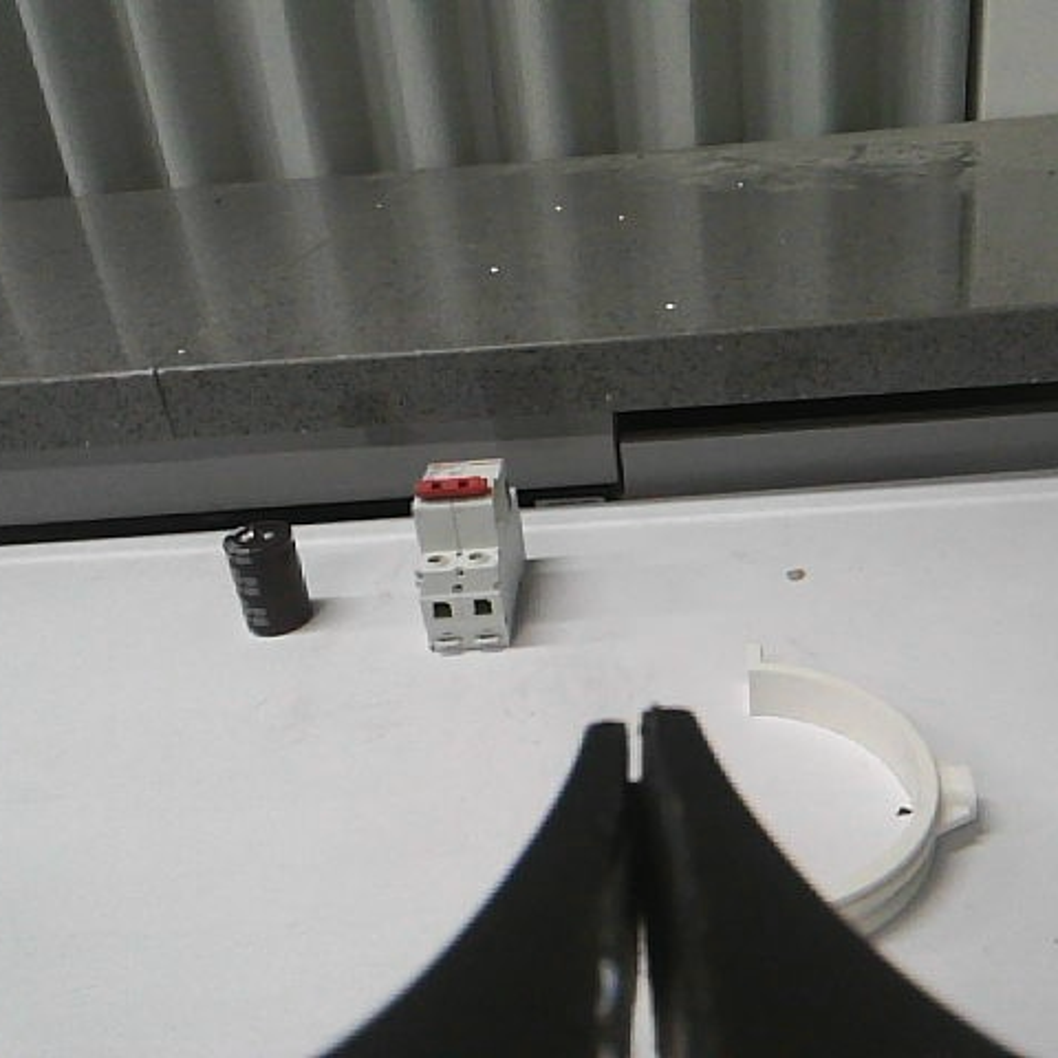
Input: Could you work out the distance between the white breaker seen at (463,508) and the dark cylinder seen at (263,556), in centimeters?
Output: 9.8 centimeters.
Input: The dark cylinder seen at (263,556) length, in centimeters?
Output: 5.3 centimeters.
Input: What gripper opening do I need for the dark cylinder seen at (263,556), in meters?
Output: 0.028 meters.
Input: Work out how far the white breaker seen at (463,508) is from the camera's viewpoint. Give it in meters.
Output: 0.463 meters.
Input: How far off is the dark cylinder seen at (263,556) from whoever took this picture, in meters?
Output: 0.486 meters.
